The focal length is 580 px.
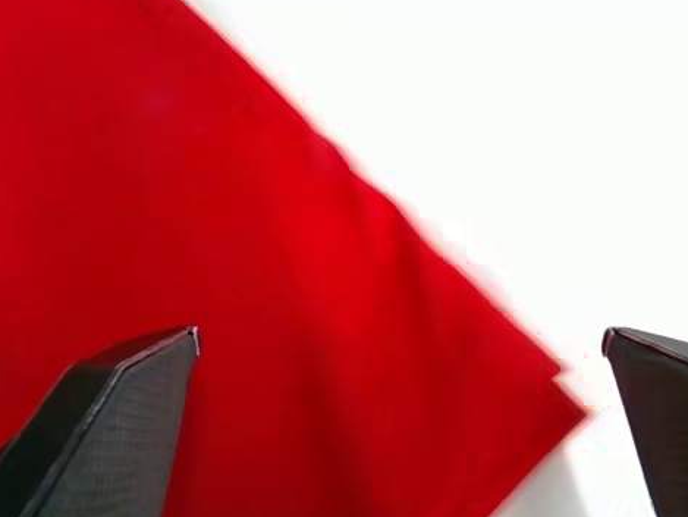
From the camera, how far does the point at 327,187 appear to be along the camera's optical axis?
0.142 m

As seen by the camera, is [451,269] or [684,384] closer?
[684,384]

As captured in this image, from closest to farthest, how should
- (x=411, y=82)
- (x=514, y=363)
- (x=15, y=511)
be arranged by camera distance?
1. (x=15, y=511)
2. (x=514, y=363)
3. (x=411, y=82)

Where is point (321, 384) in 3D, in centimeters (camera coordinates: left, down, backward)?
(0.4, 2.5, -11.2)

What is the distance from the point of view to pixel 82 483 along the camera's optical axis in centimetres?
6.2

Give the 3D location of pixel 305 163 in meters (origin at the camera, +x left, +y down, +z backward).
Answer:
(0.009, -0.023, -0.146)

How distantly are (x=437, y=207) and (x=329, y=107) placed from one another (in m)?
0.042

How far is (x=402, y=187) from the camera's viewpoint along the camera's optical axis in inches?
5.65

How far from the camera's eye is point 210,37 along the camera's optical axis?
16.8cm

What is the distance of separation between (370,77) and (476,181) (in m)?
0.044

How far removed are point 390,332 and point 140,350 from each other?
0.185ft

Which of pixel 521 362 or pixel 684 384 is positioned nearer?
pixel 684 384

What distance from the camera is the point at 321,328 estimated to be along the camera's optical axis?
12.0cm

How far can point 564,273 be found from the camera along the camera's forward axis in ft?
0.434

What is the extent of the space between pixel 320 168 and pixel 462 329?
0.177ft

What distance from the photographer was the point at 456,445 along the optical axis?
0.111 meters

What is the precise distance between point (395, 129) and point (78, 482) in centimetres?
11.7

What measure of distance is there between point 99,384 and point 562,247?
10.7cm

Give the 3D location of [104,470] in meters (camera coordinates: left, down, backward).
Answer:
(0.027, 0.024, -0.066)

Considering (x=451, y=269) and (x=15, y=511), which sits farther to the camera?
(x=451, y=269)

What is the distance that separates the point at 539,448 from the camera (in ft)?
0.368

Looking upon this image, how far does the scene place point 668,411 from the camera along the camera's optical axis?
0.253 feet

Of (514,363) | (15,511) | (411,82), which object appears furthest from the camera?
(411,82)
